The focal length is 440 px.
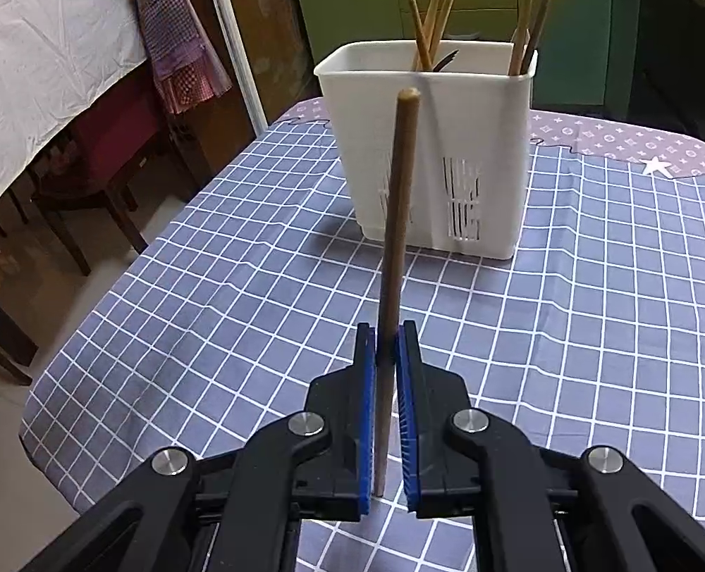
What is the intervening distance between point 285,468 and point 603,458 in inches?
2.34

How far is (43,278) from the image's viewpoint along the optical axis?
167.7cm

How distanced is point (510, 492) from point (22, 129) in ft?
3.692

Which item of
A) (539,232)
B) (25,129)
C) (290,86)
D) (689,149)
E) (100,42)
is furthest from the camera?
(290,86)

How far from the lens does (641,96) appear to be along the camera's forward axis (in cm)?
115.1

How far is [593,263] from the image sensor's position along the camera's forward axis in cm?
30.6

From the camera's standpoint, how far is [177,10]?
99.3 cm

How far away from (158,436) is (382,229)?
242 millimetres

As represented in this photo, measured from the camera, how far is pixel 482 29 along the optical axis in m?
1.431

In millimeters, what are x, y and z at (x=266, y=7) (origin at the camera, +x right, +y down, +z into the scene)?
(-319, -959, 1269)

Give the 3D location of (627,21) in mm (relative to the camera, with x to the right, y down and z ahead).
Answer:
(979, -917, 1098)

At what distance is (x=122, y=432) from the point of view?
28.8 cm

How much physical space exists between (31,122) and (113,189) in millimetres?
476

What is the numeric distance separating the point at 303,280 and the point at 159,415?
161 millimetres

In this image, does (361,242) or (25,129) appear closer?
(361,242)

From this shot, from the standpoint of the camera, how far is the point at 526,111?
0.746 feet

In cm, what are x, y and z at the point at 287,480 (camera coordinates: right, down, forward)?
(-1.2, 3.5, 7.1)

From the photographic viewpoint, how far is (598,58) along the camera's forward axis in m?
1.390

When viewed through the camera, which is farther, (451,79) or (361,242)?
(361,242)

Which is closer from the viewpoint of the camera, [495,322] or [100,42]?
[495,322]

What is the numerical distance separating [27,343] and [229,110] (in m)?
1.195

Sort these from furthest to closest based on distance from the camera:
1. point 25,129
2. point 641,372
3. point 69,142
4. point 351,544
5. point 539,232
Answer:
1. point 69,142
2. point 25,129
3. point 539,232
4. point 641,372
5. point 351,544

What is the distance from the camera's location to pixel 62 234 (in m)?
1.483
